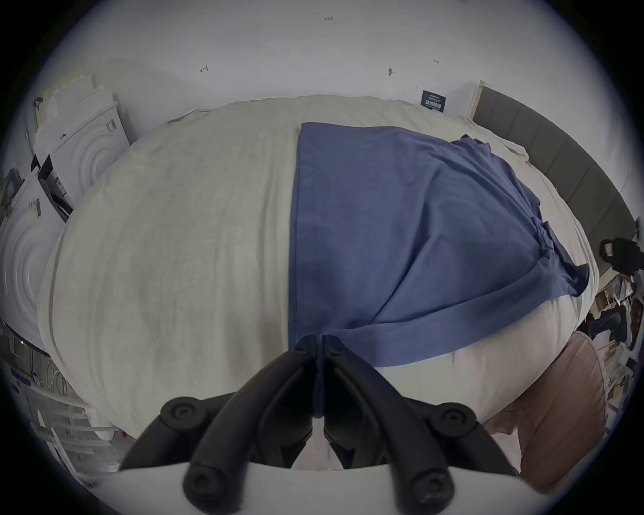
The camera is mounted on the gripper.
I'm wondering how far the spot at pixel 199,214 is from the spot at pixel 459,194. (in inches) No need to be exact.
Approx. 15 inches.
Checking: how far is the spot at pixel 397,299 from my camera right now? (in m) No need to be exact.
Approx. 0.15 metres.
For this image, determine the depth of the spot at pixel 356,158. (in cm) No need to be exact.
Approx. 27 centimetres.
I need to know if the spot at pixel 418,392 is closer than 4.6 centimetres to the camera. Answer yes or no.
No.
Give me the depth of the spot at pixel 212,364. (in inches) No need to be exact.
Approx. 5 inches.
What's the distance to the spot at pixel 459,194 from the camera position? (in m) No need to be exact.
Approx. 0.24 metres.
